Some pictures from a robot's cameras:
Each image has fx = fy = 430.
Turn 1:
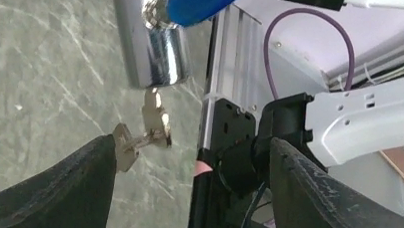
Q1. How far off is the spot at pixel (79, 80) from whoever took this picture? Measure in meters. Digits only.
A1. 0.462

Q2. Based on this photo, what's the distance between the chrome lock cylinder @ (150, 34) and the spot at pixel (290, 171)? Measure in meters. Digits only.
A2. 0.067

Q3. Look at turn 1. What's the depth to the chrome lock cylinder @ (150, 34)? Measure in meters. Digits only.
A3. 0.144

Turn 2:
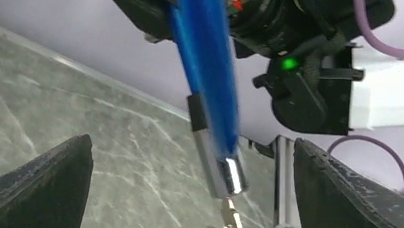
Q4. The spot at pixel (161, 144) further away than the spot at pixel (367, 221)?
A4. yes

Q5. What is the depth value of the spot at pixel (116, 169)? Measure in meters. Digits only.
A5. 0.583

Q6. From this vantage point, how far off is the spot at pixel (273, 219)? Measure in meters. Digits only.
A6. 0.648

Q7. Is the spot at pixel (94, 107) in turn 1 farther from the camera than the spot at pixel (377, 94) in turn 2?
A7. yes

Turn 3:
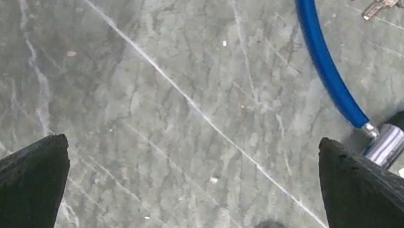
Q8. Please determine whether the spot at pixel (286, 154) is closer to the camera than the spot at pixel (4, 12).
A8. no

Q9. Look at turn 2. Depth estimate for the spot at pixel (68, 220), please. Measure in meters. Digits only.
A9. 0.126

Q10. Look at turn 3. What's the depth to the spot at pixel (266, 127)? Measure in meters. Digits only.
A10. 0.322

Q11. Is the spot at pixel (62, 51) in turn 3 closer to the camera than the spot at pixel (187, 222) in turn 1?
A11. yes

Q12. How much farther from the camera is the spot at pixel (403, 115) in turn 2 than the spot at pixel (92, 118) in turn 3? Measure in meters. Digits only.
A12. 0.049

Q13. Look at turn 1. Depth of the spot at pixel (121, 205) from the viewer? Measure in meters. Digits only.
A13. 0.443

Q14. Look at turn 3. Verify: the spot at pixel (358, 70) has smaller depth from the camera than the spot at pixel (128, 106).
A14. no

